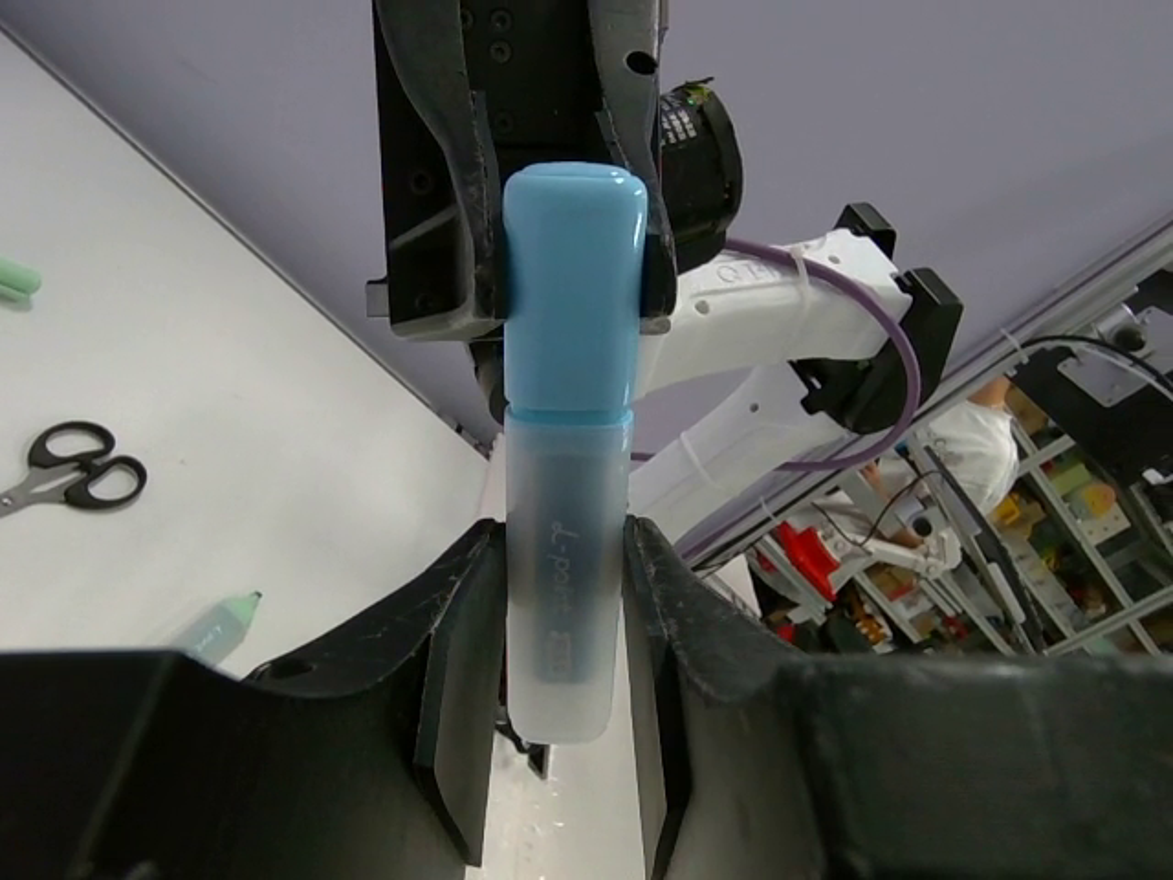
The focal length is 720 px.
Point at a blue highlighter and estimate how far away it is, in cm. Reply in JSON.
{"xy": [576, 215], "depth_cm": 11.3}
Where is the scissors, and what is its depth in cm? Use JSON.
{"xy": [59, 477], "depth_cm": 40.0}
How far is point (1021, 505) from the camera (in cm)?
413.1
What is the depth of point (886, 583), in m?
4.33
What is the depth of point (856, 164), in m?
0.71
